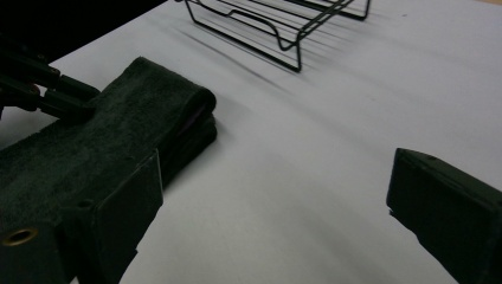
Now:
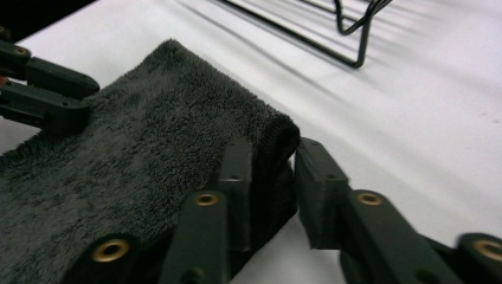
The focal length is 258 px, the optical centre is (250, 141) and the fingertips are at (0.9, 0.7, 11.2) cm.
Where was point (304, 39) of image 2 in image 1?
[265, 54]
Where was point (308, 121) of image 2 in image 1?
[265, 104]
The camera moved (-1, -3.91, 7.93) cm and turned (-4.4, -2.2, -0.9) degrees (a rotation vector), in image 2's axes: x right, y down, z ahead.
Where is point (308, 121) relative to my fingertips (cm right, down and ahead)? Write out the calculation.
In image 1: (265, 104)
Lens distortion: small
With the camera's turn undone = (265, 104) rotated by (4.4, 2.2, 0.9) degrees = (276, 84)
Disparity in y = 84 − 121 = -37 px
Pixels from centre = 84 − 141 = -57 px
Depth = (focal length × move down − pixels from centre × move ahead) ÷ disparity = (258 × (-3.91) − (-57) × 7.93) ÷ (-37) = (-1008.78 − (-452.01)) ÷ (-37) = -556.77 ÷ (-37) = 15.0 cm
Right of the camera = (x − centre x) × depth ÷ focal length = (308 − 250) × 15.0 ÷ 258 = 3.4 cm
Down from the camera = (y − centre y) × depth ÷ focal length = (121 − 141) × 15.0 ÷ 258 = -1.2 cm
Offset = (right, down, depth) − fingertips = (3.4, -1.2, 15.0) − (0.9, 0.7, 11.2) = (2.5, -1.9, 3.8) cm
Between the fingers? no
